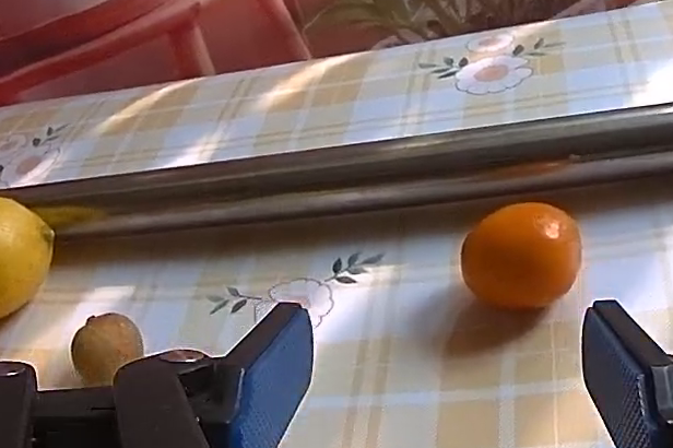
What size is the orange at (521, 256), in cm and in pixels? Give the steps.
Real size ≈ 4.0 cm
Edges: (460, 256), (581, 256)
Apparent size = 581 − 460 = 121 px
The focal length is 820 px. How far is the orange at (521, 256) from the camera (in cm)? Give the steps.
Distance from the camera = focal length × real size / apparent size = 820 × 4.0 / 121 = 27.1 cm
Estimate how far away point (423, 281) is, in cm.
29.4
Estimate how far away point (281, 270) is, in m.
0.313
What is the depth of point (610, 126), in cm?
30.2
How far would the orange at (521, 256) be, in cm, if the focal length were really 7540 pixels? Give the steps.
Distance from the camera = focal length × real size / apparent size = 7540 × 4.0 / 121 = 249.3 cm
